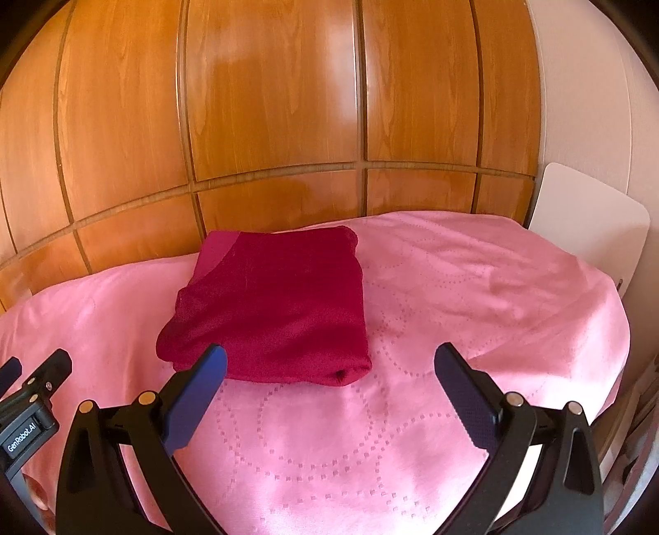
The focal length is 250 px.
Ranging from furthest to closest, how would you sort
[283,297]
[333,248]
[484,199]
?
[484,199], [333,248], [283,297]

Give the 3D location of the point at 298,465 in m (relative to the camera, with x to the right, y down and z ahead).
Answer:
(-0.024, 0.154, 0.162)

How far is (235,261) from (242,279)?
0.134 feet

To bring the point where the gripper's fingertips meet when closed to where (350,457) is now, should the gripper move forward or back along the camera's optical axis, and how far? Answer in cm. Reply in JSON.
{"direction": "forward", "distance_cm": 3.9}

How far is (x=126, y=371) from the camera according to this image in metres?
0.229

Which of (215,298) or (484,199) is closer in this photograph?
(215,298)

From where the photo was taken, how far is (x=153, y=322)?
0.304 metres

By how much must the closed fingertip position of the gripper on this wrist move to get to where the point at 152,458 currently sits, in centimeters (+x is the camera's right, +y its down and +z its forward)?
(-4.6, 1.0, -9.0)

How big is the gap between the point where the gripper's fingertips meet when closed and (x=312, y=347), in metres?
0.096

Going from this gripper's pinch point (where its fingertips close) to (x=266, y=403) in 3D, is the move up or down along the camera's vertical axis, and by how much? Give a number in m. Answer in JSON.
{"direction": "down", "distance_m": 0.086}

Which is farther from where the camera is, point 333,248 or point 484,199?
point 484,199

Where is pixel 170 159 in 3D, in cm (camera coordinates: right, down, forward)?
(-34.6, -25.6, 43.2)

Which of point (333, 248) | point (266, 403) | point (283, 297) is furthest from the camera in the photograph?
point (333, 248)

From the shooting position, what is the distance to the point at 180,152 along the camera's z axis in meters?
0.433

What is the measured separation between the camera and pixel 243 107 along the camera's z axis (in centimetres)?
42.2

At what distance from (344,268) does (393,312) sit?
86 millimetres

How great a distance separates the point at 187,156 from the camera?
1.451 ft

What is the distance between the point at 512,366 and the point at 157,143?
2.392ft

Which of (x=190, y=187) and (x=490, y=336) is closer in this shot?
(x=490, y=336)

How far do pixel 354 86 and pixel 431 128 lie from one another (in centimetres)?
23.3

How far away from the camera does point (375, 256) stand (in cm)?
44.1

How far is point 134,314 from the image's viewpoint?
0.317m

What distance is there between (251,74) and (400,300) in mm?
526

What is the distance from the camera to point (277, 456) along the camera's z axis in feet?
0.553

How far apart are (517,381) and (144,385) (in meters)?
0.425

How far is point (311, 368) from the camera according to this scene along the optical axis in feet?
0.695

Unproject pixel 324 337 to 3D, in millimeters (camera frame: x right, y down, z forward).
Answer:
(-3, 57, 229)
